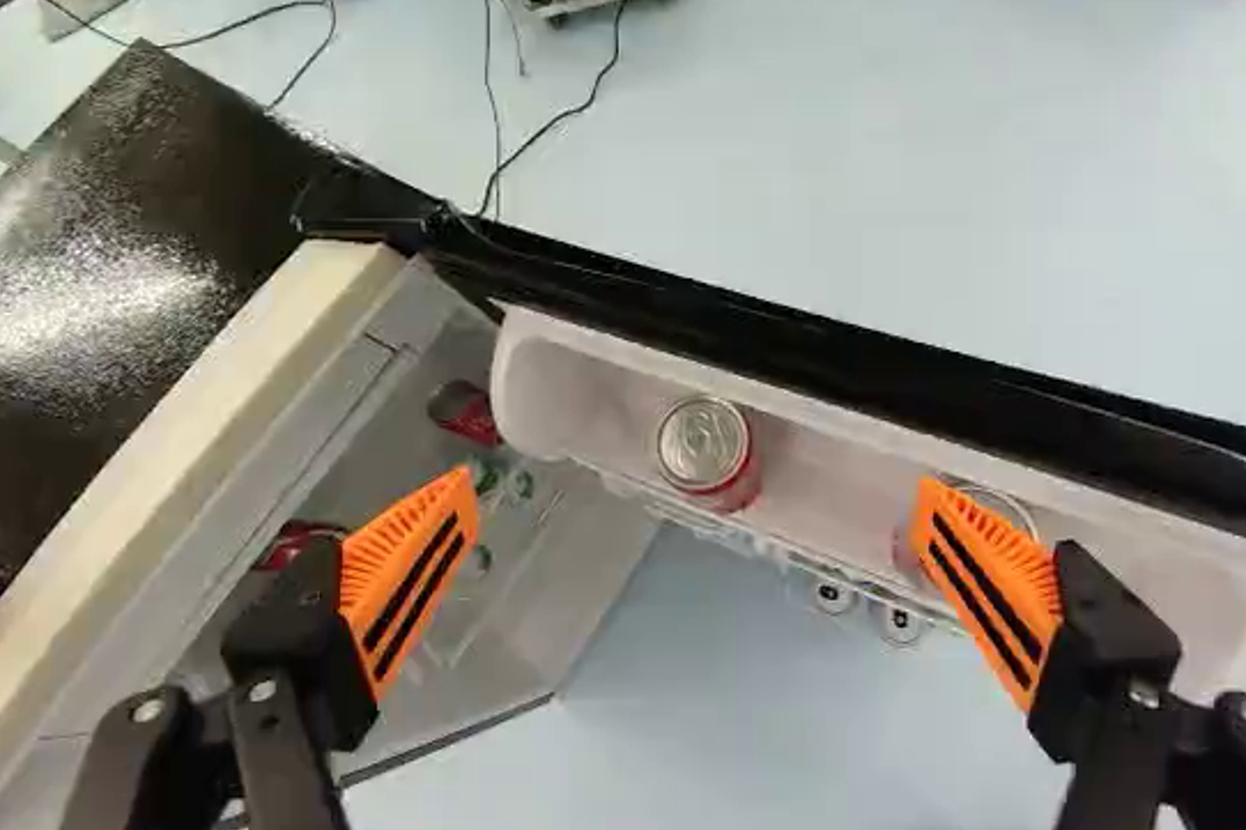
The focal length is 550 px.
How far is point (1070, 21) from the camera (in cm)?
125.3
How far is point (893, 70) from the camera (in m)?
1.300
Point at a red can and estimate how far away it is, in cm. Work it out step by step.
Position in the image: (704, 440)
Edge pixels: (661, 466), (755, 445)
Size in pixels = √((755 − 661)² + (466 − 445)²) = 96 px
Real size ≈ 5.3 cm
Depth = focal length × real size / size in pixels = 550 × 5.3 / 96 = 30.4 cm
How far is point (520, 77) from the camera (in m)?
1.555
